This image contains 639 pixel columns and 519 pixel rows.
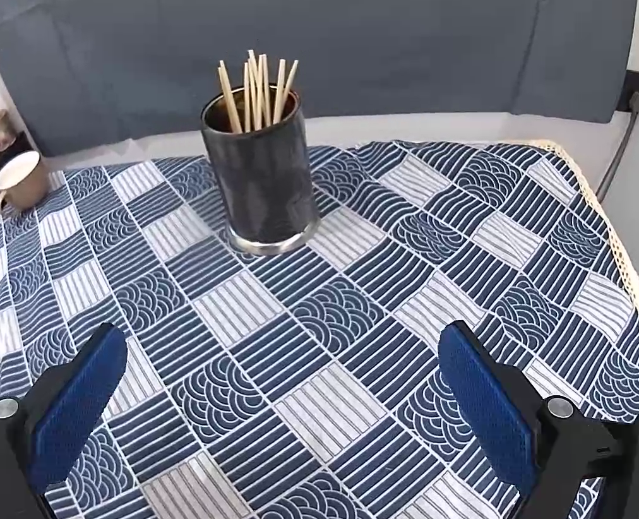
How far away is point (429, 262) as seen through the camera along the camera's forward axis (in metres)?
0.42

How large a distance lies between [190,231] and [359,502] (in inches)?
14.57

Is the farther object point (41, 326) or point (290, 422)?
point (41, 326)

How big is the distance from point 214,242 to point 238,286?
3.01 inches

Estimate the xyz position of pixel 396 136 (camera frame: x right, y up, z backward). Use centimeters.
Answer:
(13.2, 20.3, -62.2)

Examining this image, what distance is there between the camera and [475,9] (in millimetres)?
441

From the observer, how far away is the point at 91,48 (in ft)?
1.54

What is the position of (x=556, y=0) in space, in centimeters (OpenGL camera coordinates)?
(37.9, 37.3, -40.9)

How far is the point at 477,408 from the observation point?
93 millimetres

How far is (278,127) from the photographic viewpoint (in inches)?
13.09

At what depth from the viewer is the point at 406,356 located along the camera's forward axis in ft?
1.17

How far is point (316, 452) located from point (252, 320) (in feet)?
0.49

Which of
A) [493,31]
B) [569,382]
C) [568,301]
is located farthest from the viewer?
[493,31]

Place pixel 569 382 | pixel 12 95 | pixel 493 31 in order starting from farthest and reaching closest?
pixel 12 95
pixel 493 31
pixel 569 382

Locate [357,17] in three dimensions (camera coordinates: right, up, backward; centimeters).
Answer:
(6.1, 33.2, -46.4)

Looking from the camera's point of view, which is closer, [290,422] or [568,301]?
[290,422]

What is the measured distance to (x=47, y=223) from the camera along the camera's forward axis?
499 mm

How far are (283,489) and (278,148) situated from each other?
303 mm

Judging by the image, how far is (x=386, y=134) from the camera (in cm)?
61.9

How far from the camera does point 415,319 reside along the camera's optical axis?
0.38 metres

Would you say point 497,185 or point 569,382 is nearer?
point 569,382

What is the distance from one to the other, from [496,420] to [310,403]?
0.27 meters
